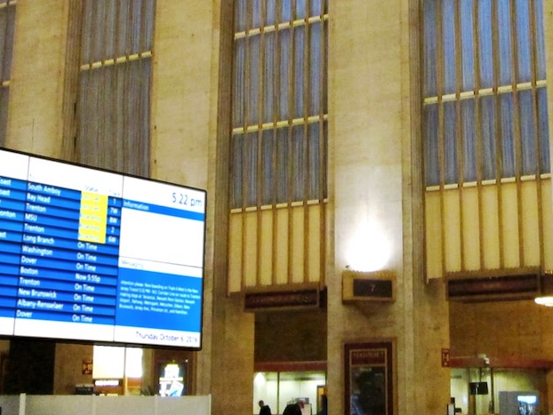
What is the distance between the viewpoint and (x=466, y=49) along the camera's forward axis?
20776 mm

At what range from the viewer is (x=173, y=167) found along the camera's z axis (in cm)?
2370

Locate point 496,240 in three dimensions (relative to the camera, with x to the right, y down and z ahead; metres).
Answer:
(4.13, 0.62, 19.95)

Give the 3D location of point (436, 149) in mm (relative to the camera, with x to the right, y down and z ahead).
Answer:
(3153, -1133, 20863)

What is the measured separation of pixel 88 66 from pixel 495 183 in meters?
10.9

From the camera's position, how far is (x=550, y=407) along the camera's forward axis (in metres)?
25.7

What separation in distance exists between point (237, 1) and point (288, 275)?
6424 millimetres

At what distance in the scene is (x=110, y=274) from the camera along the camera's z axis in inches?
371

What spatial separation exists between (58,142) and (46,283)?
17.0 m

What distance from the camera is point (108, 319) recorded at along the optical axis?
9.39 meters

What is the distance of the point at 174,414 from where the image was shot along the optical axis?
941 centimetres

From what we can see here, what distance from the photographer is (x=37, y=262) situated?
350 inches

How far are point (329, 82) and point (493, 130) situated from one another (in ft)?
12.4

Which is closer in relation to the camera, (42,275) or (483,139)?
(42,275)

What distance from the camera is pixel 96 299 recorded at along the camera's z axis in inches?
366

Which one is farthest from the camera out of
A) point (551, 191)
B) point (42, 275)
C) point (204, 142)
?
point (204, 142)

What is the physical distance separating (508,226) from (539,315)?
8.09m

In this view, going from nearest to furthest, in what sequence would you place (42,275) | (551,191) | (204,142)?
(42,275) → (551,191) → (204,142)

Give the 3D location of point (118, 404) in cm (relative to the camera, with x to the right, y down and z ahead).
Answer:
(-125, 157, 893)

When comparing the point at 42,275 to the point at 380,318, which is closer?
the point at 42,275

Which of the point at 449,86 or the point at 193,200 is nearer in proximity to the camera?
the point at 193,200

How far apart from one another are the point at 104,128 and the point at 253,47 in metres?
4.25

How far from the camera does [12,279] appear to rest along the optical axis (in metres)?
8.73
